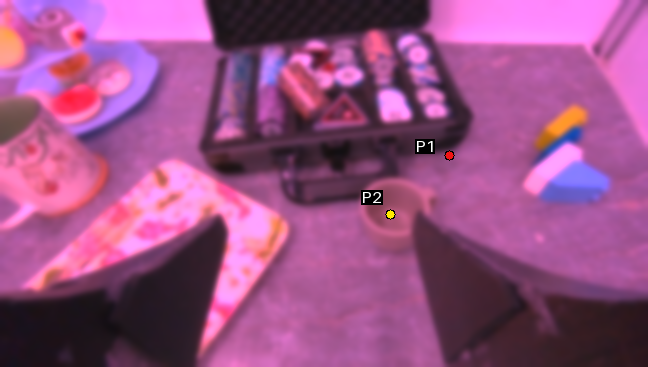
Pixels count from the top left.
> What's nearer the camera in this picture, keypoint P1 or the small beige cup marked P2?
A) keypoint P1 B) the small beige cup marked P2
B)
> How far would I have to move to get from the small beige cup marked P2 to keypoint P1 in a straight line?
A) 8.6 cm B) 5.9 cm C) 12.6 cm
C)
